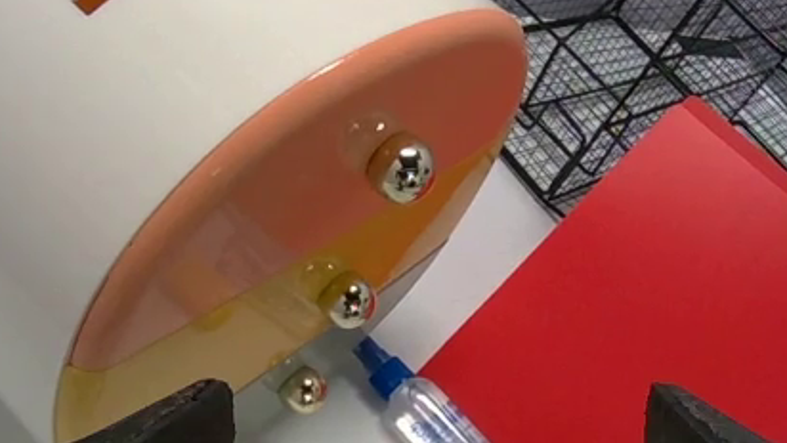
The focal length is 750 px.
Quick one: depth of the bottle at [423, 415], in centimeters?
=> approx. 42.5 centimeters
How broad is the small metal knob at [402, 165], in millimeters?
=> approx. 21 millimeters
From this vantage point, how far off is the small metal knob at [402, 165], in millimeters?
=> approx. 244 millimeters
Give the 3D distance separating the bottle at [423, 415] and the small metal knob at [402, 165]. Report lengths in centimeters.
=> approx. 20.9 centimeters
